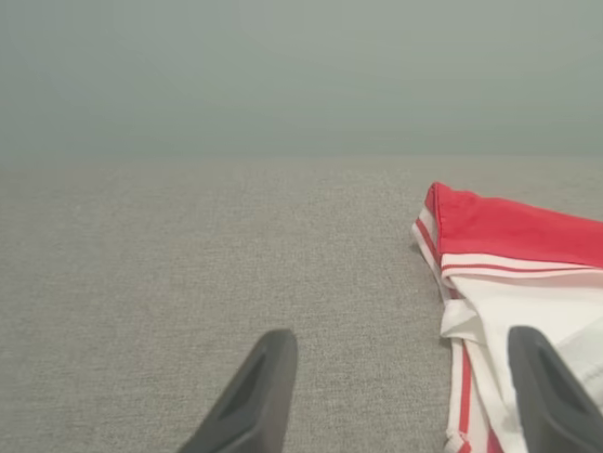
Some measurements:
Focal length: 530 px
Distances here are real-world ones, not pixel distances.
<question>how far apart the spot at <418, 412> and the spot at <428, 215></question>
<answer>11.9 centimeters</answer>
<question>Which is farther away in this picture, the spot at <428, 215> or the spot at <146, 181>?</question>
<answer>The spot at <146, 181></answer>
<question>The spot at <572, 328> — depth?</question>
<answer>19.2 centimeters</answer>
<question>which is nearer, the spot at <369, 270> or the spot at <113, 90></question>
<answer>The spot at <369, 270></answer>
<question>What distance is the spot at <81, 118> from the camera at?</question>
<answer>71.0 centimeters</answer>
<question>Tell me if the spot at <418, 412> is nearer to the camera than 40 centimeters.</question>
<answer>Yep</answer>
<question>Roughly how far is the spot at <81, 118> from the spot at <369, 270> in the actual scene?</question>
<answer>54.1 centimeters</answer>
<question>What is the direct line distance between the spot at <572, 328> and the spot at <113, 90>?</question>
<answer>62.4 centimeters</answer>
